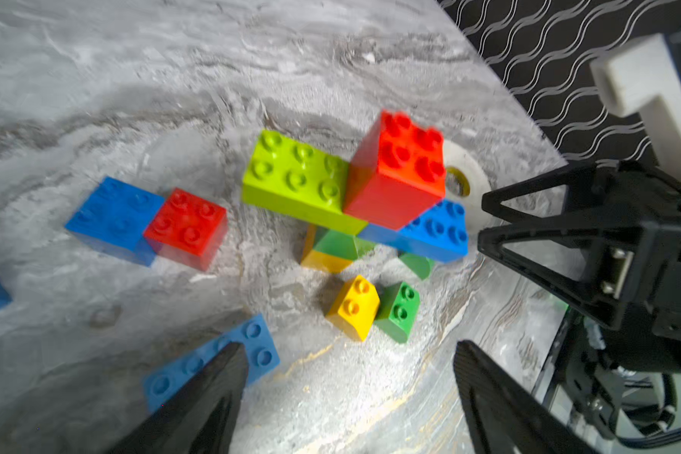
Going straight to the blue square brick at pixel (433, 236) from the lime green oblong brick at pixel (294, 181), does the wrist move toward the image's left or right side? right
Suppose the blue square brick at pixel (433, 236) was accidentally set down in the lime green oblong brick at pixel (294, 181)'s spot. To return it, should it go right or left in this view? right
